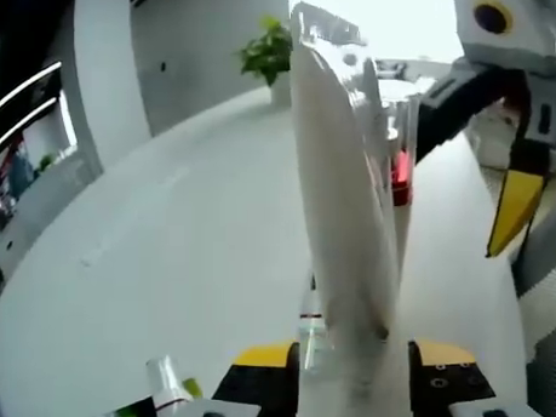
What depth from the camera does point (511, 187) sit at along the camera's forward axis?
0.086m

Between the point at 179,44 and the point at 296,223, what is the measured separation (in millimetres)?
2898

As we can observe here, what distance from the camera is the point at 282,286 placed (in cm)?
22.8

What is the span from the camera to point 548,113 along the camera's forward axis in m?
0.076

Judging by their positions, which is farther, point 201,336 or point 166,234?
point 166,234

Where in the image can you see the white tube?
(338, 213)

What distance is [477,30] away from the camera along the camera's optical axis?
0.326 ft

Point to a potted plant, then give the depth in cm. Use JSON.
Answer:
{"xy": [265, 56], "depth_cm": 85.1}

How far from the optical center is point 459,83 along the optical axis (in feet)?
0.434

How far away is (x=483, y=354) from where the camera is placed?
118mm

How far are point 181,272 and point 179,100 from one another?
2892mm

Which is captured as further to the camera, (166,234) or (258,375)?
(166,234)

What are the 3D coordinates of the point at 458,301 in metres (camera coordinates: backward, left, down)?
(-0.162, -0.145, 0.076)

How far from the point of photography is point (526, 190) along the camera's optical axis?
0.262 feet

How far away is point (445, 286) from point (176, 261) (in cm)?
29.4

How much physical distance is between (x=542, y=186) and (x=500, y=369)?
0.136 metres

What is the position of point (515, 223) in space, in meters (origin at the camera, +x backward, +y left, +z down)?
(-0.082, -0.109, 0.004)

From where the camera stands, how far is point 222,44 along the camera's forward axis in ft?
7.133
